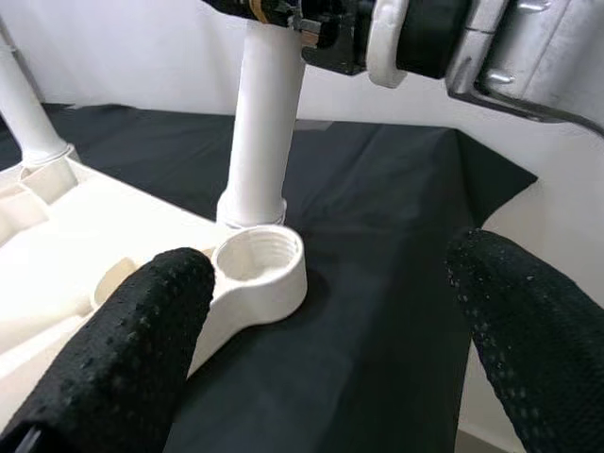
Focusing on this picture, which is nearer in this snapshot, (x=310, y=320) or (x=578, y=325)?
(x=578, y=325)

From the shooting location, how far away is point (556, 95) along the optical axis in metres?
0.117

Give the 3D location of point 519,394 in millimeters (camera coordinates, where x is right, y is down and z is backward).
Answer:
(39, 31, -70)

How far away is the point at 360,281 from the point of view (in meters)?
0.277

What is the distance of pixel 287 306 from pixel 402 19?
176 mm

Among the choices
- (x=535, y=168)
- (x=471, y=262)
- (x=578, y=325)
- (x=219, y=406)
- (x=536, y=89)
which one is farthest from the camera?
(x=535, y=168)

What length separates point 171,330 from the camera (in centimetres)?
7.4

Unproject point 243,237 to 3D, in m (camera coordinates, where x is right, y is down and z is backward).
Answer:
(-0.044, 0.009, -0.277)

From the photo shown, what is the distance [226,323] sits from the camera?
0.237m

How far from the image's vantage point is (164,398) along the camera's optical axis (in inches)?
2.79

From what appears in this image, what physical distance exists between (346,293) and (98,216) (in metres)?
0.260

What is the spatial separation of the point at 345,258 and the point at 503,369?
225 millimetres

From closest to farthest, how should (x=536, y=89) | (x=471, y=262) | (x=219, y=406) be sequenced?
(x=471, y=262)
(x=536, y=89)
(x=219, y=406)

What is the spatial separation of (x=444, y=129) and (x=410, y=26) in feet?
1.083

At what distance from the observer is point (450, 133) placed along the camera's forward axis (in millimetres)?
439

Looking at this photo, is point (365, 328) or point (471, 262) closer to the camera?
point (471, 262)

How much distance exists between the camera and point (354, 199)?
364 millimetres

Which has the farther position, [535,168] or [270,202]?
[535,168]

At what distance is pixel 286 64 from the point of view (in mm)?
240

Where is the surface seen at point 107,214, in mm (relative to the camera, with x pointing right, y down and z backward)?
(-192, -9, -373)

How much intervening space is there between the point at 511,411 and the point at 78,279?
0.316m

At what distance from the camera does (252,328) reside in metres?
0.251

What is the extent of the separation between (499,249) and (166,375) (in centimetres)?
7.3
